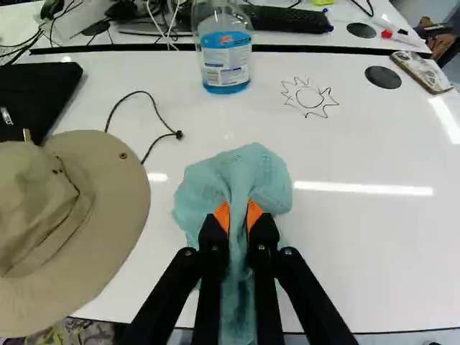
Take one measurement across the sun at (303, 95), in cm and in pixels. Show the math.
True size ≈ 11.4 cm
Opposite edges: (281, 85), (326, 106)
Size in the image = √((326 - 281)² + (106 - 85)²) = 50 px
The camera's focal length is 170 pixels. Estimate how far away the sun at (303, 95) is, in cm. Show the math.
Distance = focal length · true size / size in the image = 170 · 11.4 / 50 = 38.8 cm
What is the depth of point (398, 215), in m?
0.273
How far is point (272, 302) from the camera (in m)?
0.091
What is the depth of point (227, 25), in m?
0.288
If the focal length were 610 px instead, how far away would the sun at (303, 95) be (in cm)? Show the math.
Distance = focal length · true size / size in the image = 610 · 11.4 / 50 = 139.1 cm
